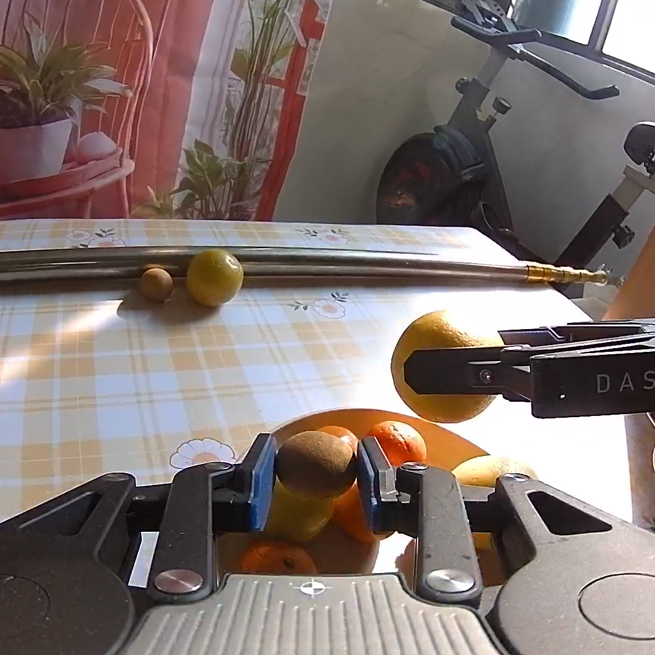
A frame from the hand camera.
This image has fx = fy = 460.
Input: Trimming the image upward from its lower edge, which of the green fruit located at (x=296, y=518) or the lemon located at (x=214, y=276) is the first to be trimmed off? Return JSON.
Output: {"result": "the green fruit"}
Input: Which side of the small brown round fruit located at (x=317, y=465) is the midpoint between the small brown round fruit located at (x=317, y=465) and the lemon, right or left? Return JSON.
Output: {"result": "left"}
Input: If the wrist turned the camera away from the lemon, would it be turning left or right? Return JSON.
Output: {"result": "right"}
